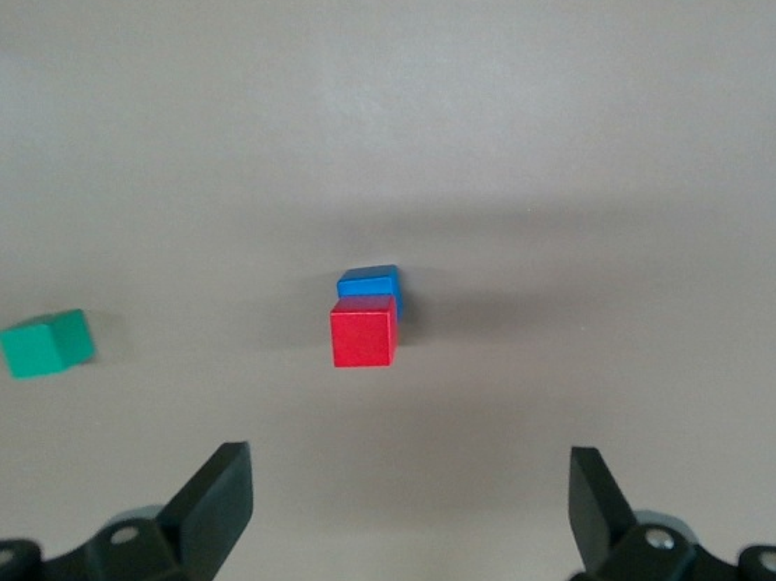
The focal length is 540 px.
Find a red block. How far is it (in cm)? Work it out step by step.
Location: (361, 320)
Edges: (363, 296), (363, 366)
Span in pixels = 366 - 296 = 70 px
Physical span ≈ 6.0 cm
Depth = focal length × physical span / span in pixels = 540 × 6.0 / 70 = 46.3 cm
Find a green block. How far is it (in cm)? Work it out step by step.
Location: (51, 342)
Edges: (39, 317), (55, 374)
Span in pixels = √((55 - 39)² + (374 - 317)²) = 59 px
Physical span ≈ 5.6 cm
Depth = focal length × physical span / span in pixels = 540 × 5.6 / 59 = 51.3 cm
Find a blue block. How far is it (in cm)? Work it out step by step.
Location: (378, 280)
Edges: (337, 292), (400, 292)
Span in pixels = 400 - 337 = 63 px
Physical span ≈ 5.7 cm
Depth = focal length × physical span / span in pixels = 540 × 5.7 / 63 = 48.9 cm
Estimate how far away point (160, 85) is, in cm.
50.0
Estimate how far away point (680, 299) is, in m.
0.540
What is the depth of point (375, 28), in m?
0.489
